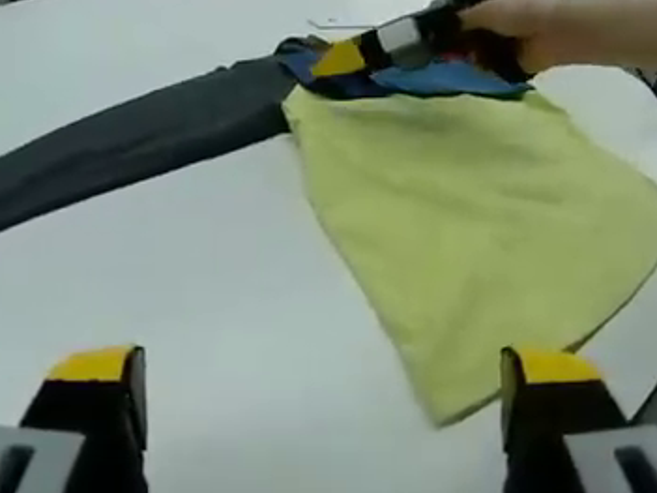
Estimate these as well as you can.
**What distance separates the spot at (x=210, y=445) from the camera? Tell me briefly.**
Approximately 14.4 cm.

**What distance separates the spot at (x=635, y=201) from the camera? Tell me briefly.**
Approximately 29.0 cm.

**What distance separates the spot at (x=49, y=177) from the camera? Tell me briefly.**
Approximately 22.8 cm.

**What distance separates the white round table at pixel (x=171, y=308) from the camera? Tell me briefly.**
Approximately 18.5 cm.

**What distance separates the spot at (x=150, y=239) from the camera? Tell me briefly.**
Approximately 21.3 cm.

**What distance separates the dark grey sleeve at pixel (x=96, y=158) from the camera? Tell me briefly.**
Approximately 24.7 cm.

